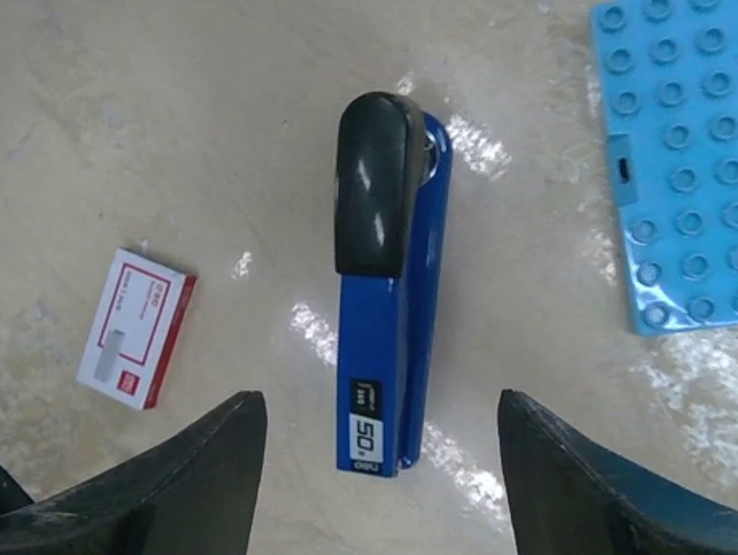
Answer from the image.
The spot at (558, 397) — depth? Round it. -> about 10 in
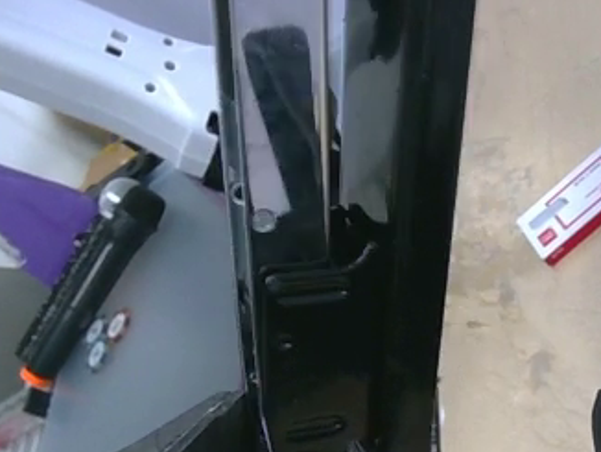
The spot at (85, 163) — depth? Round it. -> about 101 in
